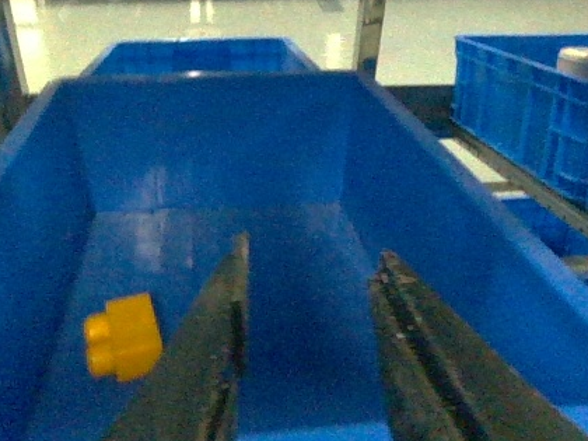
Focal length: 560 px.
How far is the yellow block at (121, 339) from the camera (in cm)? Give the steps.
Real span ≈ 6.8 cm
Edge pixels: (112, 299), (131, 380)
Apparent span = √((131 - 112)² + (380 - 299)²) = 83 px
Distance = focal length × real span / apparent span = 560 × 6.8 / 83 = 45.9 cm
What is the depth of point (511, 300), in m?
0.329
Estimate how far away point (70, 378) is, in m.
0.450
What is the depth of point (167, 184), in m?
0.676
